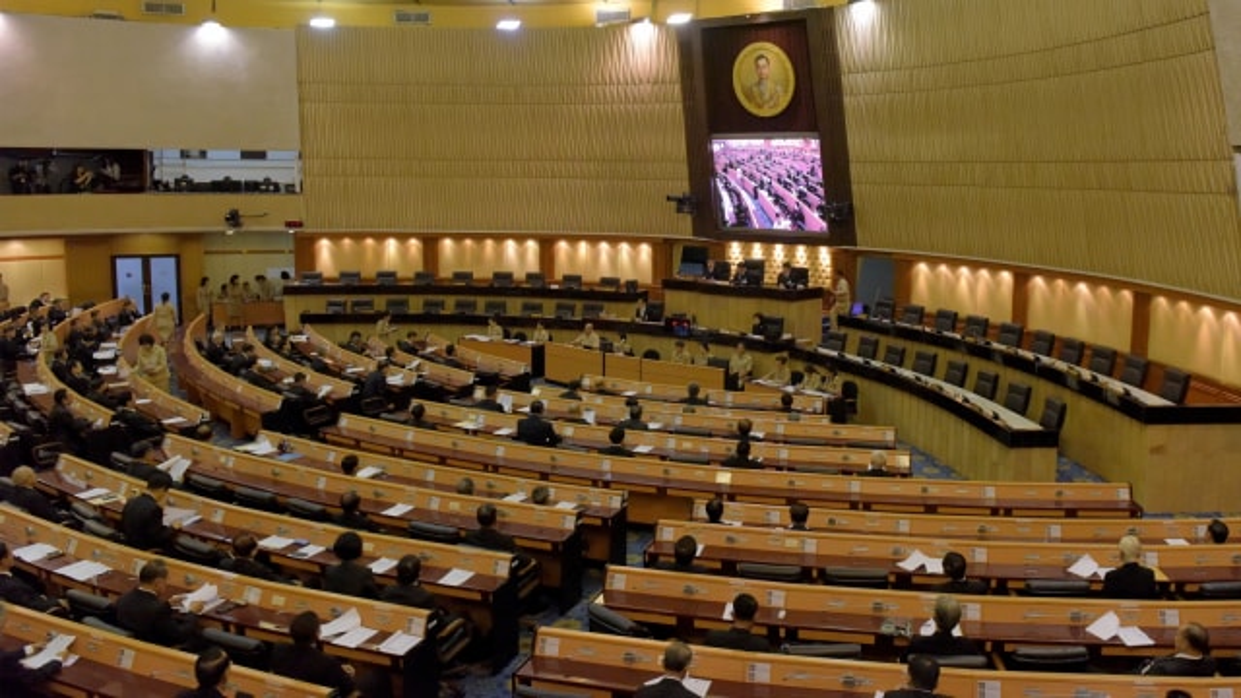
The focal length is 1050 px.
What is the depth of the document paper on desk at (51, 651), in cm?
659.2
